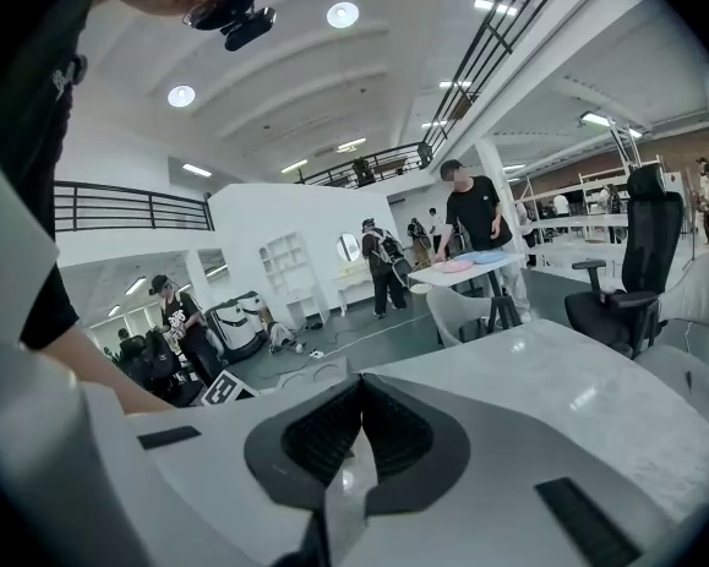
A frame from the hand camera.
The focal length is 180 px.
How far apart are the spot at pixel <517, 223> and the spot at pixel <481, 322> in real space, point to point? about 7.0 feet
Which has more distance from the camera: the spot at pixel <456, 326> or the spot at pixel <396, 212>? the spot at pixel <396, 212>
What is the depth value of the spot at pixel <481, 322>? about 5.7 feet
